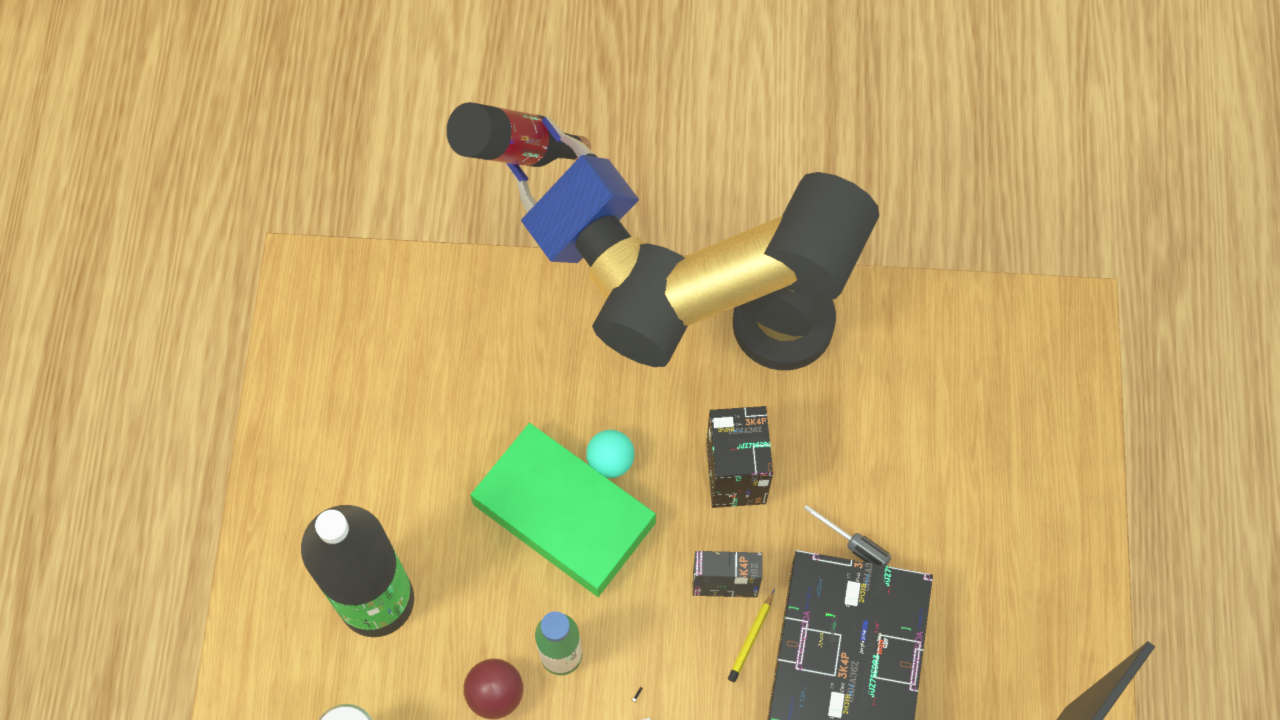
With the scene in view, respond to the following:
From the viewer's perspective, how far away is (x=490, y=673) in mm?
1907

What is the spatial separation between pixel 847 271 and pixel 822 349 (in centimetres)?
25.9

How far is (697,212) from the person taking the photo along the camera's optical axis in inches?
115.11

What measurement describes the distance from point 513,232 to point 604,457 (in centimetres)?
97.4

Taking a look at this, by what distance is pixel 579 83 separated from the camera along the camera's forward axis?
3.015 m

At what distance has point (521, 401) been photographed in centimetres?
209.2

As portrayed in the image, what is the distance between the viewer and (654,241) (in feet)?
9.529

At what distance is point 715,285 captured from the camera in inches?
73.61

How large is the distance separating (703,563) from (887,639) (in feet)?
0.724

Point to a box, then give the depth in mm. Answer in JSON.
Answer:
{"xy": [739, 456], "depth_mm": 1938}

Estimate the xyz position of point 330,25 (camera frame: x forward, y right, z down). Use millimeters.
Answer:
(3060, -544, -588)

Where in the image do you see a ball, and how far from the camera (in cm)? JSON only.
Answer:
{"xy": [493, 688], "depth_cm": 189.9}

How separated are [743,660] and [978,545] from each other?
1.013 feet

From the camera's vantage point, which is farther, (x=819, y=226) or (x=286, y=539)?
(x=286, y=539)

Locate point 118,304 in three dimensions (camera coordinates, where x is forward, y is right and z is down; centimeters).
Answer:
(286.5, -85.9, -9.1)

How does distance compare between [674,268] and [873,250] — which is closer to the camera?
[674,268]

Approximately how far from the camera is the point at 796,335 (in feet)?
6.570

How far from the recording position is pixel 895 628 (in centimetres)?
193.0

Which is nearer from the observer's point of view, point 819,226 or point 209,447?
point 819,226
